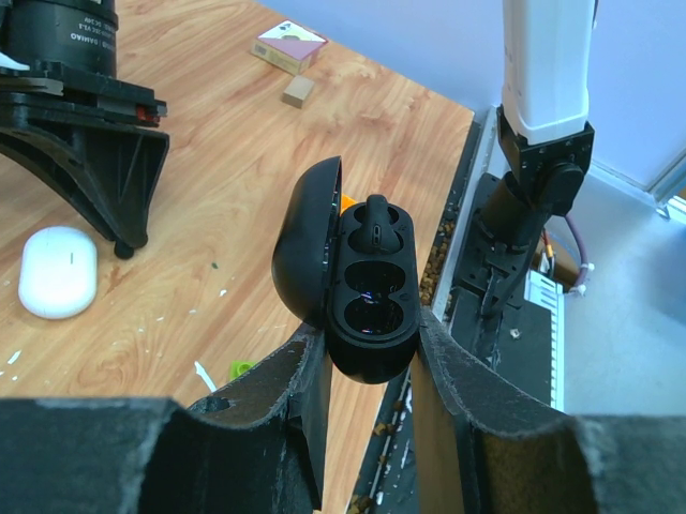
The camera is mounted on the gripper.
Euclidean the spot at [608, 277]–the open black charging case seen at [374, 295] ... 486 mm
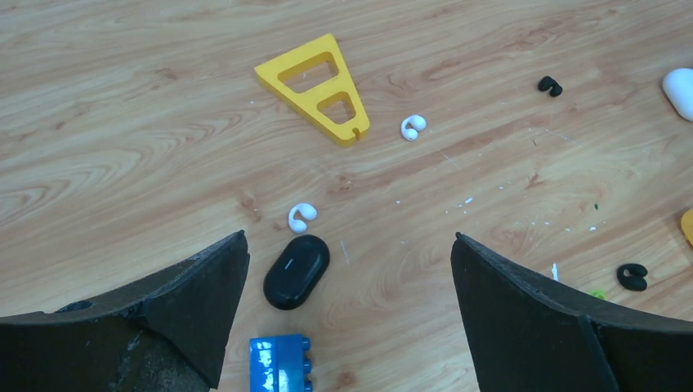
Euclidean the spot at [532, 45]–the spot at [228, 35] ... 361 mm
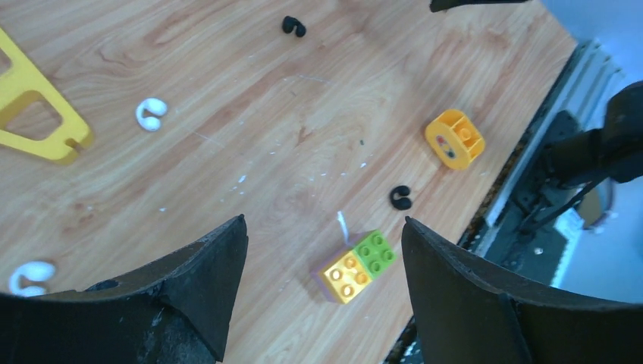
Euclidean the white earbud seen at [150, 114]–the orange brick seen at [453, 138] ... 295 mm
